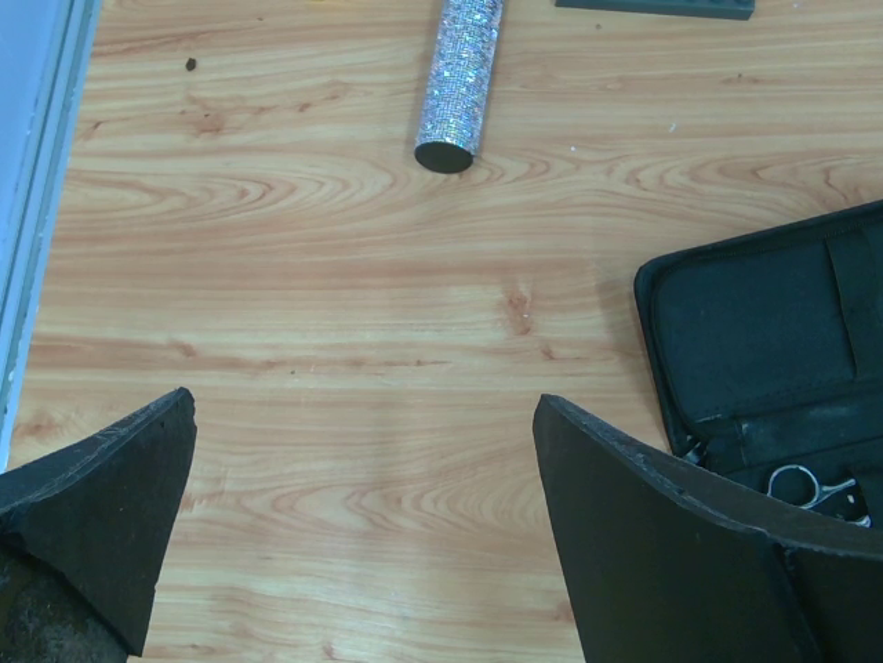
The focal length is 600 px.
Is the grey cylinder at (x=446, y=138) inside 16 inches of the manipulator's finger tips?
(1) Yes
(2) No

1

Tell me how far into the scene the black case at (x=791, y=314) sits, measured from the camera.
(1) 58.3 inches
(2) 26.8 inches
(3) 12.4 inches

3

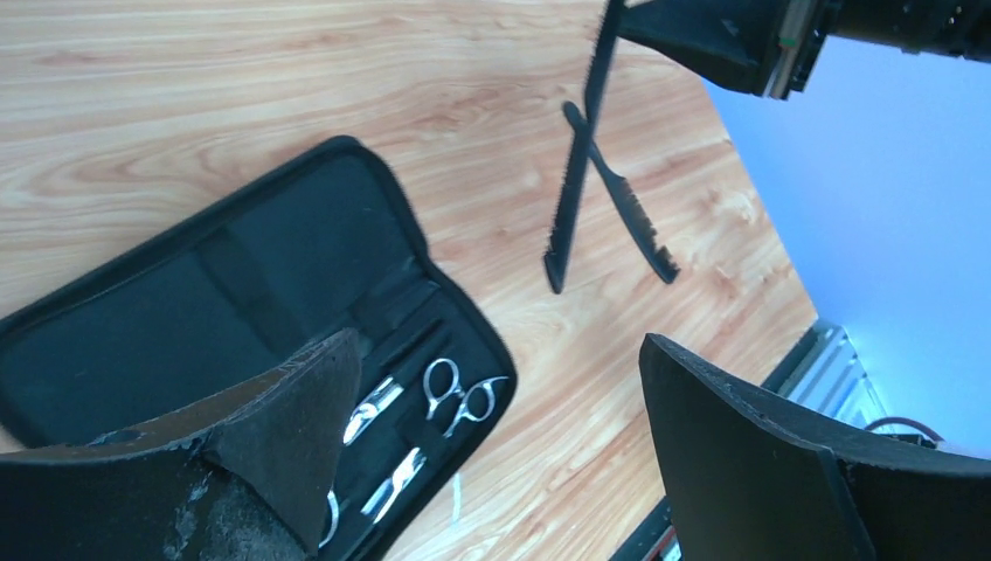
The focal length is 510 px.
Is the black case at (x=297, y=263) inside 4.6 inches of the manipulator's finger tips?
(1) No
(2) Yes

1

